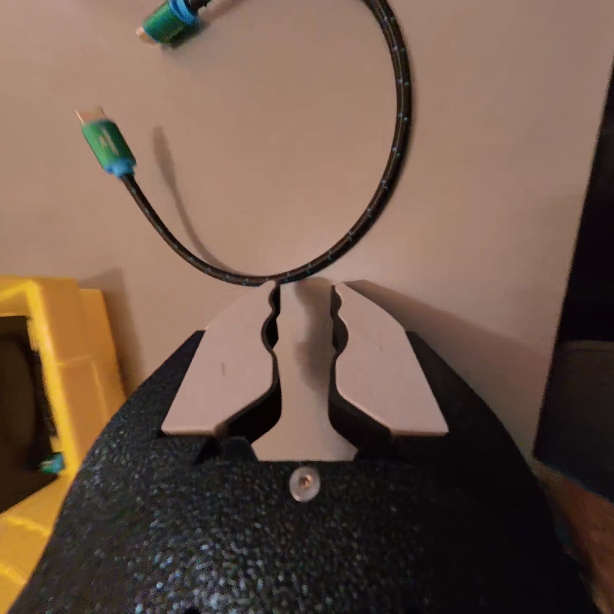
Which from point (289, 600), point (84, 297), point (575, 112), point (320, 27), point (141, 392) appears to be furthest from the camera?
point (84, 297)

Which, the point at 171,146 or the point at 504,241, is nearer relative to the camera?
the point at 504,241

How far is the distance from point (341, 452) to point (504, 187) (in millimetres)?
161

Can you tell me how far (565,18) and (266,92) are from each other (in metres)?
0.134

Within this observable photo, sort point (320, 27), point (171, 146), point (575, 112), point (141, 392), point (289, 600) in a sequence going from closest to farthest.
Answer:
point (289, 600)
point (141, 392)
point (575, 112)
point (320, 27)
point (171, 146)

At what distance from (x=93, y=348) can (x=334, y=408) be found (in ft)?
0.721

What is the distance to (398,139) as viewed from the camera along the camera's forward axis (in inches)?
4.73

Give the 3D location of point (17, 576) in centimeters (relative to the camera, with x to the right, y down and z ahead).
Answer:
(-20.1, 18.8, 17.9)

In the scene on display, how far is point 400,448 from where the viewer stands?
0.201 feet

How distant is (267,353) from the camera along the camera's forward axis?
0.274ft

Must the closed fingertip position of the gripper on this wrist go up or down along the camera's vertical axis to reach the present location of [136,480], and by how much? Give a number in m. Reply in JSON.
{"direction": "down", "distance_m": 0.046}

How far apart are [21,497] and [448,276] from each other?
423 mm

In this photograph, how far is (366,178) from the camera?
0.134m

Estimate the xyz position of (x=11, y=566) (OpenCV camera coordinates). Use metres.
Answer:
(-0.215, 0.188, 0.187)

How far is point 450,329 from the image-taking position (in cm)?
12.7

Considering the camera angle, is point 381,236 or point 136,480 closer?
point 136,480

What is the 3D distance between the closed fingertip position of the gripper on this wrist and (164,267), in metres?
0.125

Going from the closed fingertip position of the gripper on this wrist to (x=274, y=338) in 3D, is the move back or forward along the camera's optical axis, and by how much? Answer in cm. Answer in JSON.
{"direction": "back", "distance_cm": 3.7}

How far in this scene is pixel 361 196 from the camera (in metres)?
0.136

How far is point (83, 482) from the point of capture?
0.173ft

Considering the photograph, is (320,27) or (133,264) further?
(133,264)

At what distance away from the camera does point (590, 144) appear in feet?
0.326

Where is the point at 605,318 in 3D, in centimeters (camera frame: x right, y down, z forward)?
(13.4, 0.5, 11.6)

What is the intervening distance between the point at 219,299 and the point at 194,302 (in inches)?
0.93

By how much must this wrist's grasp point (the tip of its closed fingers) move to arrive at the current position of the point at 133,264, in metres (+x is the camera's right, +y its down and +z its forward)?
(-0.143, -0.024, 0.070)

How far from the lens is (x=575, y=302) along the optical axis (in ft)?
0.389

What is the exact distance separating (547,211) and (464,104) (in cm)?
5.9
